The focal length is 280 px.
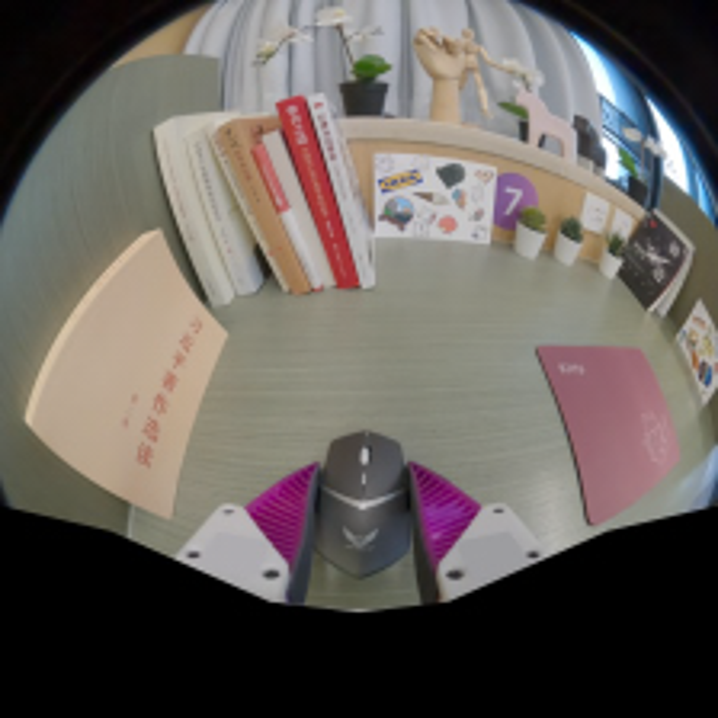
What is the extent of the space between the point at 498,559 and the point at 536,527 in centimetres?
15.4

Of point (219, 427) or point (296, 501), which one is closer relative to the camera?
point (296, 501)

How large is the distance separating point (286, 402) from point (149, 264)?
0.602 ft

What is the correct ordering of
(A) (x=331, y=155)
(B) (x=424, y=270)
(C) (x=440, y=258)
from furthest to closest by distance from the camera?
(C) (x=440, y=258), (B) (x=424, y=270), (A) (x=331, y=155)

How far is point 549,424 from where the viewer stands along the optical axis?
0.708 ft

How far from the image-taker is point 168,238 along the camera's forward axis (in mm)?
239

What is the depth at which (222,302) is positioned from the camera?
340mm

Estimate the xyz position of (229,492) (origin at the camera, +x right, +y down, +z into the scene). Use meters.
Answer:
(-0.105, 0.108, 0.189)

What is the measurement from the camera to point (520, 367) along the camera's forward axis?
26.2 cm

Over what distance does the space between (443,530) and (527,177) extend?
1.783 ft

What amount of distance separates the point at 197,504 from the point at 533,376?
0.340m

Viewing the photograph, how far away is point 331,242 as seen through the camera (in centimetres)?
29.8

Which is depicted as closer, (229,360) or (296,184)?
(296,184)

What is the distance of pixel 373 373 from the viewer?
264 mm

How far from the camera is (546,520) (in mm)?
158

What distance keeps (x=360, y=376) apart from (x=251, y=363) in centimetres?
11.4

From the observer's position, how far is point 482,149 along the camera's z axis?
329 millimetres

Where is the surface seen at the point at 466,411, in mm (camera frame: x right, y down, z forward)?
(94, 47, 232)

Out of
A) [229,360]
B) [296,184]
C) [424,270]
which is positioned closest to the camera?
[296,184]

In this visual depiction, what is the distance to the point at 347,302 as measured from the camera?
333mm

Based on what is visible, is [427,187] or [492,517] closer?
[492,517]

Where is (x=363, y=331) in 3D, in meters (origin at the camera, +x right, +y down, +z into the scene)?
(0.005, -0.028, 0.301)

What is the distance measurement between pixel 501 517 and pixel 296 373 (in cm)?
22.0
